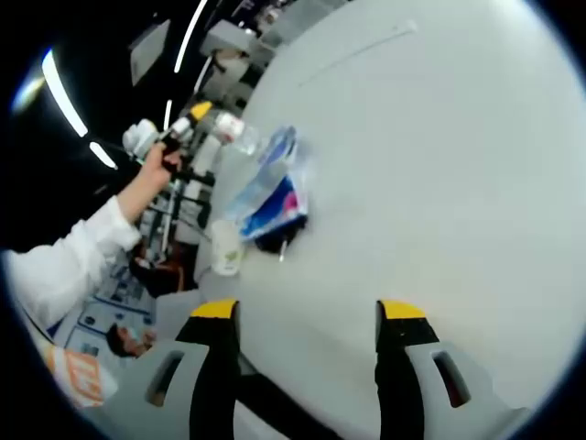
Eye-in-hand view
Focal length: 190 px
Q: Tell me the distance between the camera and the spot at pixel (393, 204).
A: It's about 156 mm away.
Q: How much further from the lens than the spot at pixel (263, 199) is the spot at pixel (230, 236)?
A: I'd say 87 mm.
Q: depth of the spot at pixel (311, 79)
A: The camera is 352 mm from the spot at pixel (311, 79).
